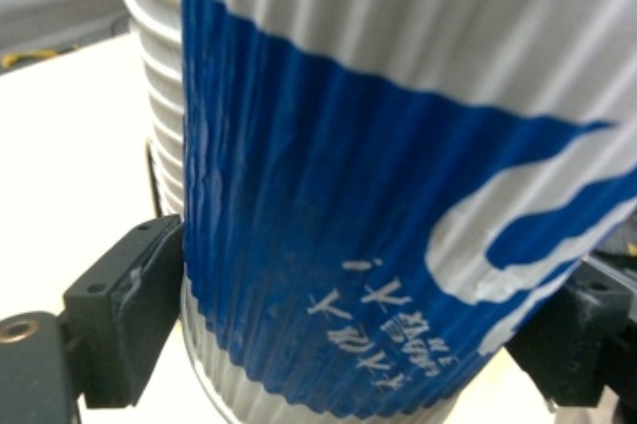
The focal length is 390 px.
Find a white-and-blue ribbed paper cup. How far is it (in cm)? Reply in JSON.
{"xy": [422, 142], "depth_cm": 4.2}
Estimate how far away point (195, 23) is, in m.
0.048
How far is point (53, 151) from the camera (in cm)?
36.1
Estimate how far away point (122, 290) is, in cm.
7.0
